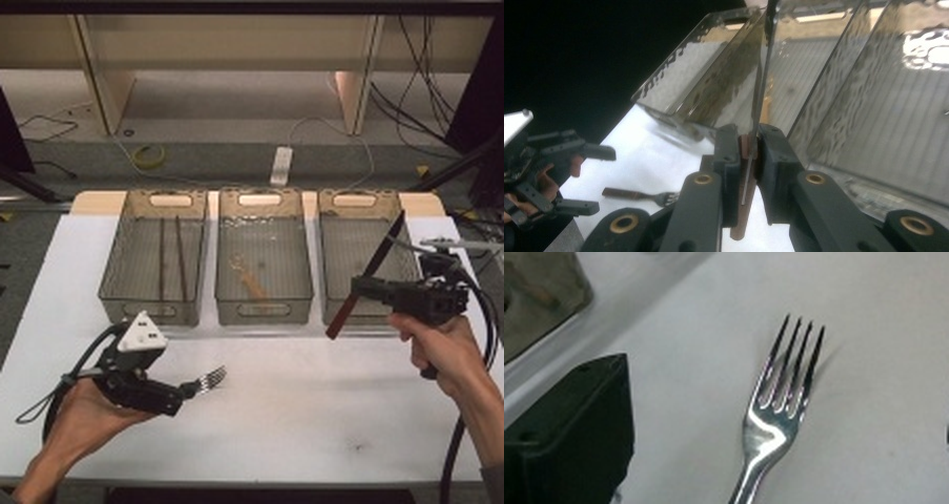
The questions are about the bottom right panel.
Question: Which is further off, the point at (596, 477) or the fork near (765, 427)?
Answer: Looks like the fork near (765, 427).

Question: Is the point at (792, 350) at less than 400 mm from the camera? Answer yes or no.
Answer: Yes

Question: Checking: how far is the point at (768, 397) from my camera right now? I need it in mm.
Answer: About 193 mm.

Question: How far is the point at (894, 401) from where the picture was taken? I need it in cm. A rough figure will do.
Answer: I'd say 19 cm.

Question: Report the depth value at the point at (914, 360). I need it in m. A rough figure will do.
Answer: Close to 0.20 m.

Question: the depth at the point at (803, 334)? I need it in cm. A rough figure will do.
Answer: The depth is 21 cm.

